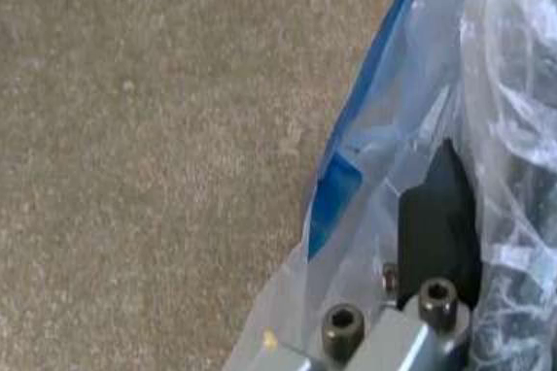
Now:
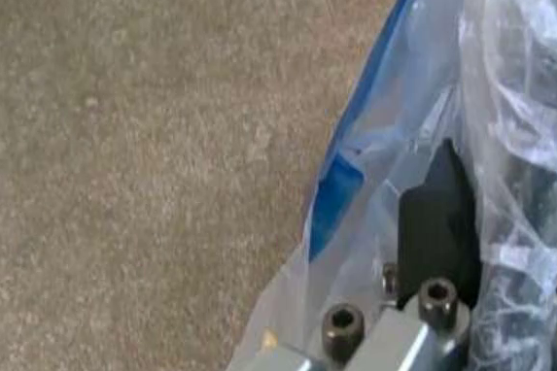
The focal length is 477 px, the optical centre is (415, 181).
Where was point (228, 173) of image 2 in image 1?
[260, 165]
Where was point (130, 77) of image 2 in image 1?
[167, 63]
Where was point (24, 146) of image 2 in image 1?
[62, 125]
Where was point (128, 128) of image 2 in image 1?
[164, 114]
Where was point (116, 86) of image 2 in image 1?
[152, 71]
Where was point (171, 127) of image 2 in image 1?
[205, 116]
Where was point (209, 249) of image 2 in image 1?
[239, 240]
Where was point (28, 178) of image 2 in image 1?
[65, 157]
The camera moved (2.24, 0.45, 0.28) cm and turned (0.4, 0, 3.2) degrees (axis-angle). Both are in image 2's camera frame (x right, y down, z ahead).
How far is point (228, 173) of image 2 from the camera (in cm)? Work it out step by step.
Same point in image 1: (260, 165)
Lens distortion: small
With the camera's turn undone = (260, 165) rotated by (-0.4, 0, -3.2) degrees = (259, 177)
Shift in x = 259 - 228 = 31 px
Pixels from centre = 259 - 415 = -156 px
Depth = (focal length * move right - pixels from centre * move ahead) / shift = (477 * 2.24 - (-156) * 0.28) / 31 = (1068.48 - (-43.68)) / 31 = 1112.16 / 31 = 35.9 cm
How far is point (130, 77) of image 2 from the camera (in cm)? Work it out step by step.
Same point in image 1: (167, 63)
Lens distortion: small, but non-square pixels can throw off triangulation
Depth by eye ~ 35.0 cm
